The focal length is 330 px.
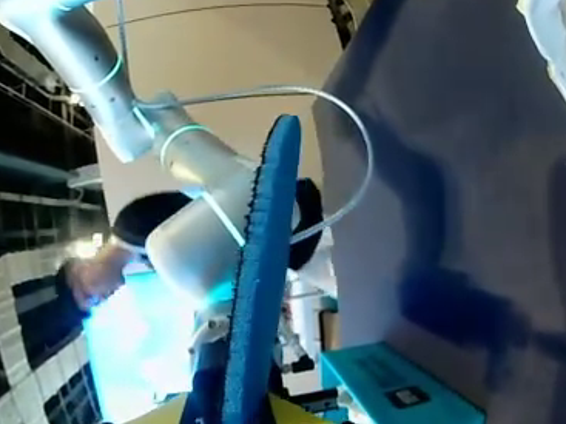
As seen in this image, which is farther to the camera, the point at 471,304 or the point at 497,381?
the point at 471,304

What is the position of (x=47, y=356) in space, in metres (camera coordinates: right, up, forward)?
(-4.275, -2.523, 4.365)

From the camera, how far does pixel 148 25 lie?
1.972m

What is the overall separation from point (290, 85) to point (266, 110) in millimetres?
265

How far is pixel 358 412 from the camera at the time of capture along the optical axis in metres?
0.460

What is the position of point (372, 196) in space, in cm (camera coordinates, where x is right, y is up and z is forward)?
(18.7, 3.6, 66.5)

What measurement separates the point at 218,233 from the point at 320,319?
66.60 inches

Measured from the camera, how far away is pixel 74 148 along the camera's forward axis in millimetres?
6010

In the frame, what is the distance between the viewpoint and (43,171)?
4.990 meters

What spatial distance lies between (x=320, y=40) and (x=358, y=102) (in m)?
1.867

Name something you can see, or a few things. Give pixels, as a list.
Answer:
- insole (262, 249)

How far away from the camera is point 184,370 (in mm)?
1313

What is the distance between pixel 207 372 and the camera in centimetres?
20.2

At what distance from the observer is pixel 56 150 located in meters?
5.393

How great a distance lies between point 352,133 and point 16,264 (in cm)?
575.0

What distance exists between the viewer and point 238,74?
2083 millimetres

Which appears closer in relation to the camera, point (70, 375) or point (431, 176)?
point (431, 176)
